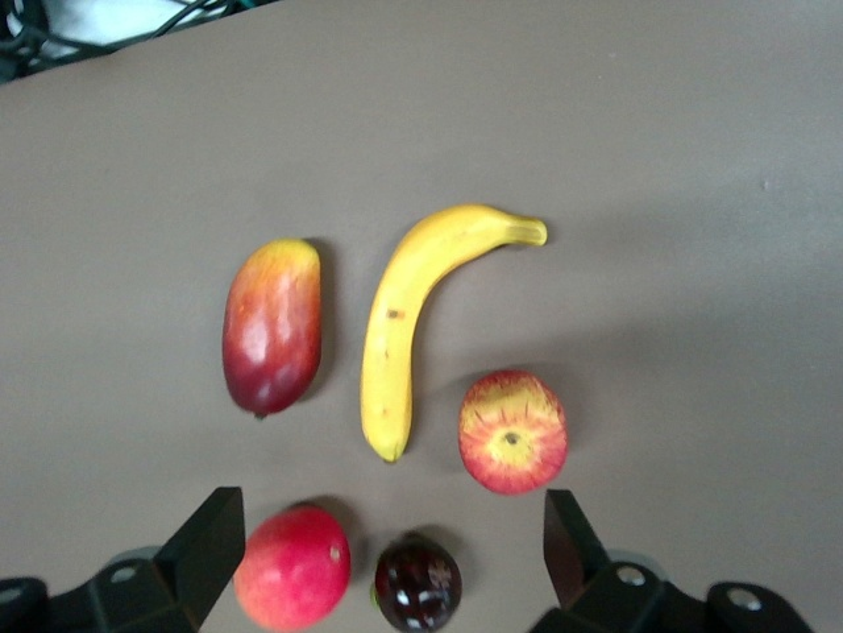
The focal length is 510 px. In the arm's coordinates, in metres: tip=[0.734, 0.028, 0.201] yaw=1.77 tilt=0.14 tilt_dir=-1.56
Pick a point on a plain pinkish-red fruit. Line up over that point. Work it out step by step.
Plain pinkish-red fruit: at (293, 569)
Where the gripper would land: (451, 391)
Gap right in the image ≈ -0.099 m
Gap up in the image ≈ -0.107 m
Image right, in the arm's axes = (cos(yaw), sin(yaw)) = (cos(1.77), sin(1.77)) = (-0.198, 0.980)
Image up, in the arm's axes = (-sin(yaw), cos(yaw)) = (-0.980, -0.198)
Move = gap right × image right + gap up × image up = -0.099 × (-0.198, 0.980) + (-0.107) × (-0.980, -0.198) = (0.124, -0.076) m
New position = tip + move = (0.734, 0.028) + (0.124, -0.076) = (0.858, -0.048) m
Length of the move = √(0.124² + (-0.076)²) = 0.145 m
Lined up already (within 0.02 m)? 0.145 ≥ 0.02, so no
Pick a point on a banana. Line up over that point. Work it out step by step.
Banana: at (402, 331)
Where the gripper would land: (451, 391)
Gap right in the image ≈ -0.029 m
Gap up in the image ≈ 0.046 m
Image right, in the arm's axes = (cos(yaw), sin(yaw)) = (cos(1.77), sin(1.77)) = (-0.198, 0.980)
Image up, in the arm's axes = (-sin(yaw), cos(yaw)) = (-0.980, -0.198)
Move = gap right × image right + gap up × image up = -0.029 × (-0.198, 0.980) + 0.046 × (-0.980, -0.198) = (-0.039, -0.038) m
New position = tip + move = (0.734, 0.028) + (-0.039, -0.038) = (0.695, -0.010) m
Length of the move = √((-0.039)² + (-0.038)²) = 0.054 m
Lined up already (within 0.02 m)? 0.054 ≥ 0.02, so no
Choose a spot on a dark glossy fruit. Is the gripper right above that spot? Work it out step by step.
Dark glossy fruit: at (418, 584)
Where the gripper would land: (451, 391)
Gap right in the image ≈ -0.019 m
Gap up in the image ≈ -0.120 m
Image right, in the arm's axes = (cos(yaw), sin(yaw)) = (cos(1.77), sin(1.77)) = (-0.198, 0.980)
Image up, in the arm's axes = (-sin(yaw), cos(yaw)) = (-0.980, -0.198)
Move = gap right × image right + gap up × image up = -0.019 × (-0.198, 0.980) + (-0.120) × (-0.980, -0.198) = (0.121, 0.005) m
New position = tip + move = (0.734, 0.028) + (0.121, 0.005) = (0.855, 0.033) m
Length of the move = √(0.121² + 0.005²) = 0.121 m
Lined up (within 0.02 m)? 0.121 ≥ 0.02, so no
